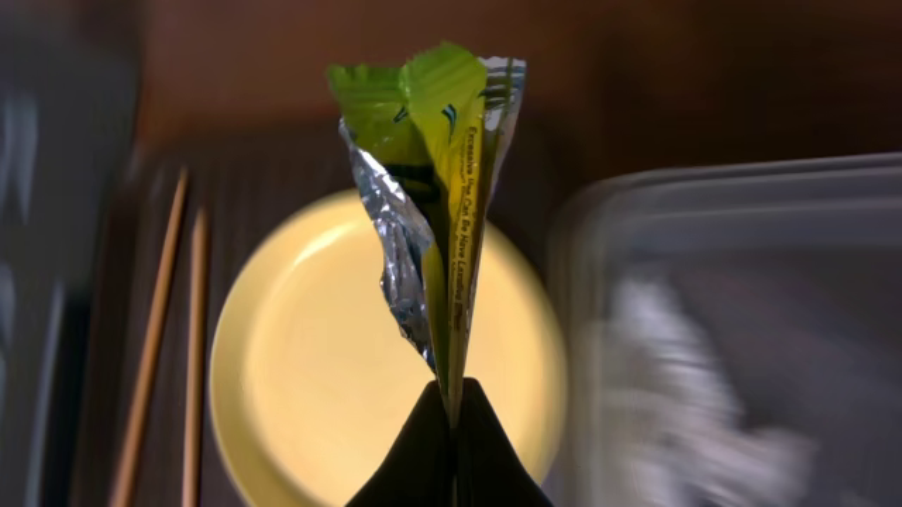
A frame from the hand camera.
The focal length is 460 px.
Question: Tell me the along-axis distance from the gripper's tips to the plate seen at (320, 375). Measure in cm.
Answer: about 12.4 cm

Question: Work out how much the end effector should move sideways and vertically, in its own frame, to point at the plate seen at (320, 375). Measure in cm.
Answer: 6.9 cm left, 9.2 cm down

